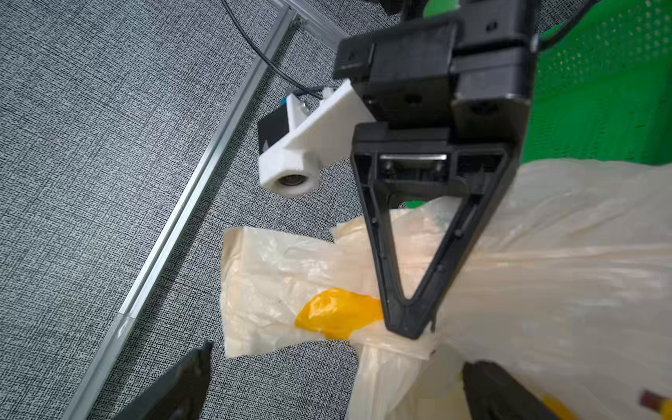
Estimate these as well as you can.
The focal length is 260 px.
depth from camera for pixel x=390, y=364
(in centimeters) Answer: approximately 10.9 cm
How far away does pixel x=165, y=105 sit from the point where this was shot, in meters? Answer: approximately 0.521 m
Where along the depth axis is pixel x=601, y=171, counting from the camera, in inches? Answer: approximately 3.9 in
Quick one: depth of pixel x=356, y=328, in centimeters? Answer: approximately 11.6 cm
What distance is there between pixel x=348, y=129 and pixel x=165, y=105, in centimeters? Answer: approximately 54.7 cm
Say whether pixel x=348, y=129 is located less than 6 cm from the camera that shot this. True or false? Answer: false
